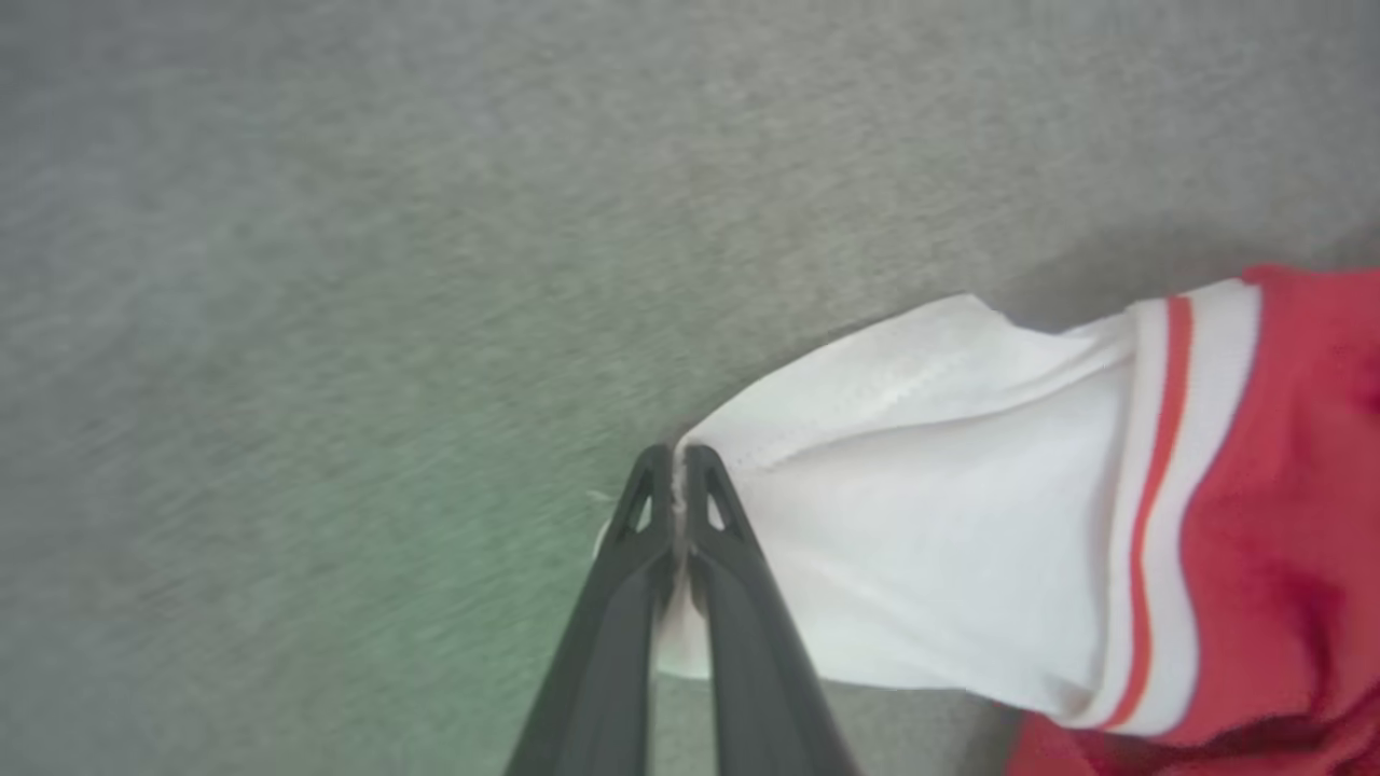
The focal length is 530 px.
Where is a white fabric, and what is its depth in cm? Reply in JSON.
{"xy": [922, 448], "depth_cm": 10.4}
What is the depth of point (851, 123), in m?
0.10
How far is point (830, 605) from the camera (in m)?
0.10
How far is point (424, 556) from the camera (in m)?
0.10
